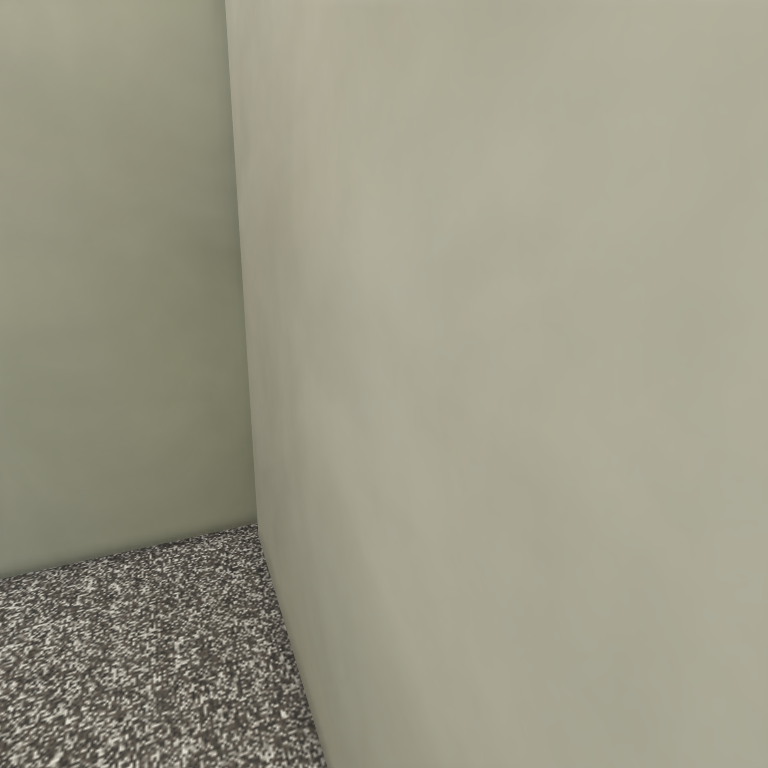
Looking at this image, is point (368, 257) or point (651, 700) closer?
point (651, 700)

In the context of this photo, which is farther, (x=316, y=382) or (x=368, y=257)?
(x=316, y=382)

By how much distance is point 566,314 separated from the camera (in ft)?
0.618

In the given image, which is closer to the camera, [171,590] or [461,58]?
[461,58]

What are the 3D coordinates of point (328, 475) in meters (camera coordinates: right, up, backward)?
(-0.061, -0.101, -0.534)

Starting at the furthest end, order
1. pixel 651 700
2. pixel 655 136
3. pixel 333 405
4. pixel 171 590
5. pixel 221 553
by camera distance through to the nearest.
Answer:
1. pixel 221 553
2. pixel 171 590
3. pixel 333 405
4. pixel 651 700
5. pixel 655 136

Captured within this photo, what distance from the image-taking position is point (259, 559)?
111.6 cm

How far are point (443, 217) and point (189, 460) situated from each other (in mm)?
1004

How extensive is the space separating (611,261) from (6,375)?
1074 mm

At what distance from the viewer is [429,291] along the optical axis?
28.4 cm

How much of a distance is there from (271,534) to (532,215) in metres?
0.917

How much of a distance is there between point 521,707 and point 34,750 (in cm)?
85.2

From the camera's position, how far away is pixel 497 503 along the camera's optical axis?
24.5 centimetres

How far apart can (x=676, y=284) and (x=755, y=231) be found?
24 millimetres

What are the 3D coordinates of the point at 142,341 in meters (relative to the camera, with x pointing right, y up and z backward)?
(-0.487, 0.086, -0.977)

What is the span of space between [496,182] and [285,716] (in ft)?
2.869

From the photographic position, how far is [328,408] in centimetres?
50.5

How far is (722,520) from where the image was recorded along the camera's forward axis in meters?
0.142

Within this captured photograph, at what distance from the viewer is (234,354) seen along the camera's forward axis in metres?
1.061

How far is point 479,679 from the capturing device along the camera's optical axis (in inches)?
11.05

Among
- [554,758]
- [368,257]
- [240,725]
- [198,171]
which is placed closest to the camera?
[554,758]

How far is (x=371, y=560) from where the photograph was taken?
1.420ft

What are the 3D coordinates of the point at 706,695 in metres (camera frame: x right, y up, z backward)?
(0.101, -0.098, -0.152)
